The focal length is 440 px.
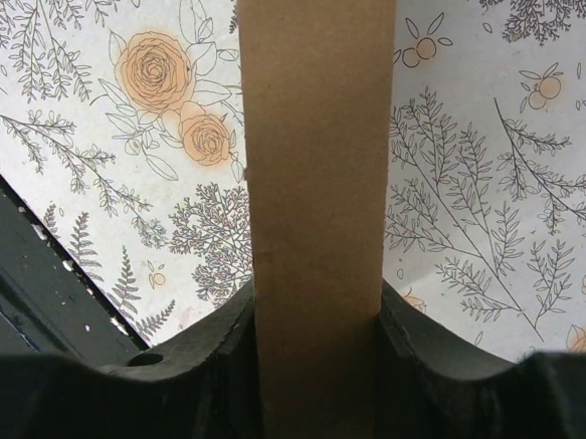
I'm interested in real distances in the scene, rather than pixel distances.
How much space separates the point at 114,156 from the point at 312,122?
0.610 feet

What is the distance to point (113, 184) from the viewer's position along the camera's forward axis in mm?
248

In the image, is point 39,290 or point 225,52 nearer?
point 225,52

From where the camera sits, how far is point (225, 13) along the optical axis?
0.690 ft

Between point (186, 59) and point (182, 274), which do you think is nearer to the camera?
point (186, 59)

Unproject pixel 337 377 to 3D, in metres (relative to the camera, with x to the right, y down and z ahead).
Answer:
(0.011, 0.038, 0.105)

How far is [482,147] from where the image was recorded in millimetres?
209

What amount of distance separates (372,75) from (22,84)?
0.740 ft

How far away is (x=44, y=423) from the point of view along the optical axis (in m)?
0.034

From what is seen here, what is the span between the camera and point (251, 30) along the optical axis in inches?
3.29

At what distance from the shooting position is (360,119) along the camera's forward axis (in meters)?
0.087

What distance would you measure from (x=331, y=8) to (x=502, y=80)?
151 mm

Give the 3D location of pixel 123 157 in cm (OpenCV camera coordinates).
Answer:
(-9.2, -3.4, 24.2)

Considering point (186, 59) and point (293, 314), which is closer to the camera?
point (293, 314)

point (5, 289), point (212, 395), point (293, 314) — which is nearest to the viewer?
point (212, 395)

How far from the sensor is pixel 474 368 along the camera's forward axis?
64 millimetres

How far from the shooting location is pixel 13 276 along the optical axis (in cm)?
27.9

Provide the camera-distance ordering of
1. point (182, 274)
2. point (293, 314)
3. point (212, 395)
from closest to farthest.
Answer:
1. point (212, 395)
2. point (293, 314)
3. point (182, 274)

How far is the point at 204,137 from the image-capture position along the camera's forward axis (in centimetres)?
23.1

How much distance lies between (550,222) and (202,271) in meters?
0.192

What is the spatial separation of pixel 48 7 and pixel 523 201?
0.258m

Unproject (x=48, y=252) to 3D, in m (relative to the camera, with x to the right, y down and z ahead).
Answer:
(-0.147, 0.020, 0.269)

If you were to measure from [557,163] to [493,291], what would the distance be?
0.247ft
